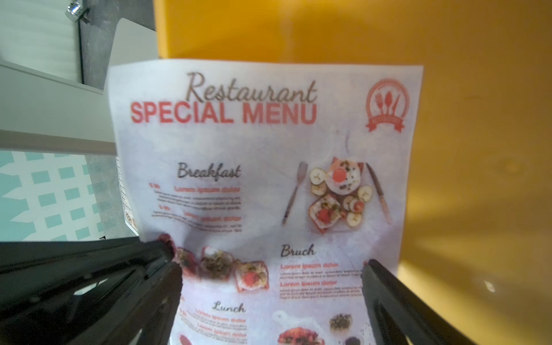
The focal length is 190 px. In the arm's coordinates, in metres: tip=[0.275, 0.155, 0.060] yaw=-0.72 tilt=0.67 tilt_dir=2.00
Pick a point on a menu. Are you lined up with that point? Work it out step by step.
Menu: pixel (265, 153)
Going straight down, the gripper lands at: (279, 269)
Offset right in the picture ≈ -0.006 m
Offset up in the picture ≈ 0.056 m
Picture right, in the arm's axes = (cos(yaw), sin(yaw)) = (cos(-0.72), sin(-0.72)) = (0.752, -0.659)
Picture up, in the arm's axes = (-sin(yaw), cos(yaw)) = (0.659, 0.752)
Move = offset right × picture right + offset up × picture up = -0.006 × (0.752, -0.659) + 0.056 × (0.659, 0.752) = (0.032, 0.046) m
Goal = tip + move = (0.275, 0.155) + (0.032, 0.046) = (0.307, 0.201) m
Distance to move = √(0.032² + 0.046²) = 0.056 m
Lined up (within 0.02 m)? 0.056 ≥ 0.02, so no
